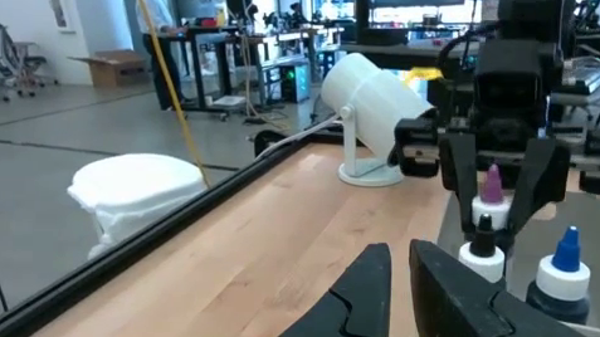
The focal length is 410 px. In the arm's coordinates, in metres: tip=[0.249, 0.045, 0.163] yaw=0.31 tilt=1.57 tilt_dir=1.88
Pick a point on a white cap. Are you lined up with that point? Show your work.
White cap: at (565, 284)
Where the gripper would land if lowered straight down: below the picture
Error right in the picture ~ 0.112 m
Error up in the picture ~ 0.109 m
Picture right, in the arm's axes = (cos(yaw), sin(yaw)) = (cos(0.31), sin(0.31)) = (0.952, 0.305)
Picture up, in the arm's axes = (-sin(yaw), cos(yaw)) = (-0.305, 0.952)
Move = error right * picture right + error up * picture up = 0.112 * (0.952, 0.305) + 0.109 * (-0.305, 0.952) = (0.073, 0.138) m
Target = tip + move = (0.249, 0.045) + (0.073, 0.138) = (0.322, 0.183) m
Distance to move = sqrt(0.073**2 + 0.138**2) = 0.156 m
Lined up (within 0.02 m)? 0.156 >= 0.02, so no
